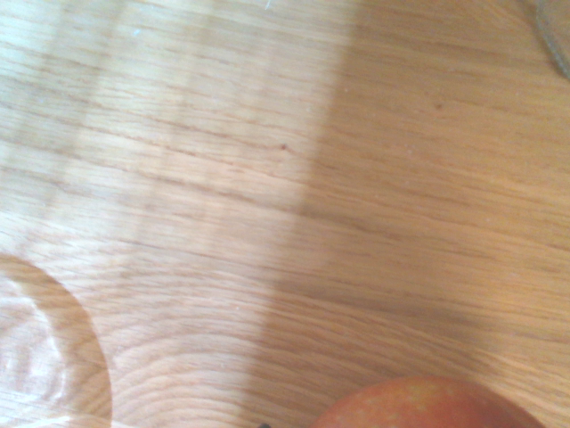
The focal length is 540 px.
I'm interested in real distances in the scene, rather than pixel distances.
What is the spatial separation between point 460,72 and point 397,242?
0.059 metres

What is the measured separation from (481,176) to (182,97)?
0.099 meters

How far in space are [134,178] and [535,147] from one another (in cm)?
12.8

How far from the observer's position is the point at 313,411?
0.164 metres

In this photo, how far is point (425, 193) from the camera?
0.567 ft

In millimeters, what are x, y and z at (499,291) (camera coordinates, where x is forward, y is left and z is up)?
(170, -67, -26)

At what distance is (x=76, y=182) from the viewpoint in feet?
0.556

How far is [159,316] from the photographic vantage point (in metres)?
0.166

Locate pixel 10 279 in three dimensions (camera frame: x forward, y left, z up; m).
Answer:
(0.165, 0.084, -0.021)

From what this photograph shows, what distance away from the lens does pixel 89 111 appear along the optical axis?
0.172 m

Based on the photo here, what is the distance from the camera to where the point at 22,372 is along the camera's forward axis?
0.533 ft

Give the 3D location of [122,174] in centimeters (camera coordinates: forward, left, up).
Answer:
(17.0, 5.1, 1.1)

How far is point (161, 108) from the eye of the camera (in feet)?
0.567

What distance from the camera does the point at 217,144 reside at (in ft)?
0.565

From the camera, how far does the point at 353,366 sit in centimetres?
16.6

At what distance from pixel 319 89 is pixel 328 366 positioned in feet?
0.287
